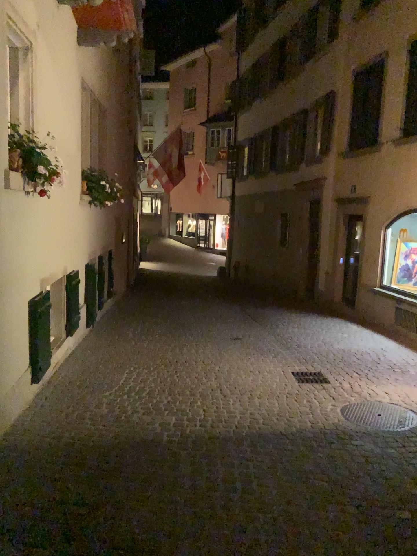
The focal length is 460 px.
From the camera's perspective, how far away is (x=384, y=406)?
15.2 ft

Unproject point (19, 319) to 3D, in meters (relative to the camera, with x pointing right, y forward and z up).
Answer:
(-1.62, 3.97, -0.41)

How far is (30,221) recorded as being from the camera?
407 centimetres

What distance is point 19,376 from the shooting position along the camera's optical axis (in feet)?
12.9

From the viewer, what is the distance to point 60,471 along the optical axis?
3.11 m

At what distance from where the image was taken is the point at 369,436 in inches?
155

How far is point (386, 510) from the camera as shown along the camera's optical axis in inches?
112

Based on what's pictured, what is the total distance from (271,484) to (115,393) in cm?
209

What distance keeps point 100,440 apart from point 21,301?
4.51 ft

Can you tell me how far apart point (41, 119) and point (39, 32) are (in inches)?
33.3

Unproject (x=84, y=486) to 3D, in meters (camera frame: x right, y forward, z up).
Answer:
(-0.78, 2.94, -1.37)

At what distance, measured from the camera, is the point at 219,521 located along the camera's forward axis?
8.68ft

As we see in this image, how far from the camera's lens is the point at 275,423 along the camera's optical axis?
4.12 m

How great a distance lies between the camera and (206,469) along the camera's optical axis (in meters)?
3.25

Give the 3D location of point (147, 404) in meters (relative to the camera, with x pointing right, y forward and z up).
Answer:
(-0.58, 4.43, -1.27)

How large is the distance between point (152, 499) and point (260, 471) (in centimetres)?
82
